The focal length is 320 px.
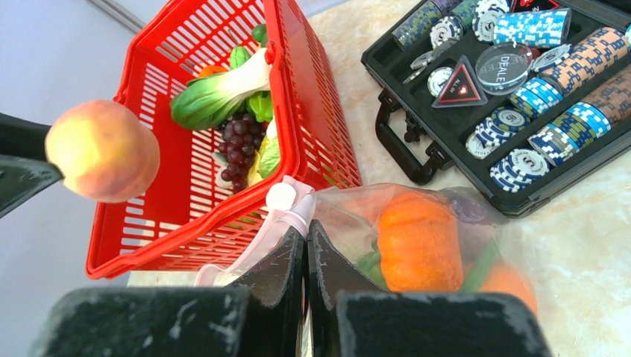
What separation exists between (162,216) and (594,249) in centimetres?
53.2

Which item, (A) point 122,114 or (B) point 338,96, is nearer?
(A) point 122,114

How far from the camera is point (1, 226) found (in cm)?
62.8

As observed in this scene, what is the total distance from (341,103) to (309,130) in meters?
0.280

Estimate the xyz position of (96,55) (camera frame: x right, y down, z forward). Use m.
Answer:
(-0.538, -0.302, 0.786)

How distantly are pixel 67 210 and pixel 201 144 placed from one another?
38.5 cm

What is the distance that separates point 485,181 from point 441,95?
5.34 inches

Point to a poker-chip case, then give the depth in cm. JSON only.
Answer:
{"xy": [405, 152], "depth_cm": 45.0}

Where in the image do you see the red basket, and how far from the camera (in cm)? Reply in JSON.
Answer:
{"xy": [312, 141], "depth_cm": 31.1}

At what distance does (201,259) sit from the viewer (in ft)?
1.292

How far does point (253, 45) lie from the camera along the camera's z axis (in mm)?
602

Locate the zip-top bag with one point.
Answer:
[349, 211]

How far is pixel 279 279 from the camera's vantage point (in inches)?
3.19

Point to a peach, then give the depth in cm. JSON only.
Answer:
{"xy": [102, 151], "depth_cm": 22.3}

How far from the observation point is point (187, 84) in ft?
1.775

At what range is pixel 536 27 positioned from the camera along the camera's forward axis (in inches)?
13.91

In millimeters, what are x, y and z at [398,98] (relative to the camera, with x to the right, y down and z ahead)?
(116, -112, 449)

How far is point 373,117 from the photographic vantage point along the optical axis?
20.72 inches

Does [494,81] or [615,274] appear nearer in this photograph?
[615,274]

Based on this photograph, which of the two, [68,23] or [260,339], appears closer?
[260,339]

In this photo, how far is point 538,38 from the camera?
35.6cm

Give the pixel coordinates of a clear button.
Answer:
(508, 59)
